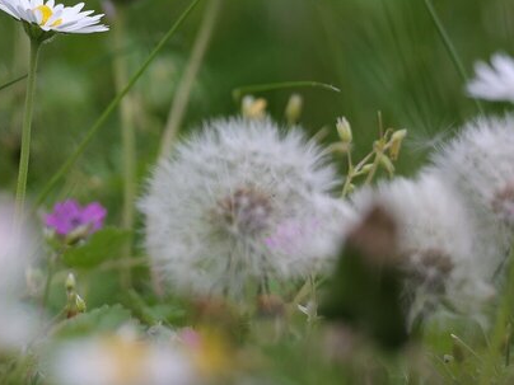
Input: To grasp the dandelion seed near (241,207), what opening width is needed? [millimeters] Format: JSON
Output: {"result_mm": 37}
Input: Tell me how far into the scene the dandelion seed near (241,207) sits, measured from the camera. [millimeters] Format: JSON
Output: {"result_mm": 343}
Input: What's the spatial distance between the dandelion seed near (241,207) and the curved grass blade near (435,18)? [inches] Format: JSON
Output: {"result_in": 3.4}
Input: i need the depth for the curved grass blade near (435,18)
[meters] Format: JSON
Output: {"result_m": 0.405}
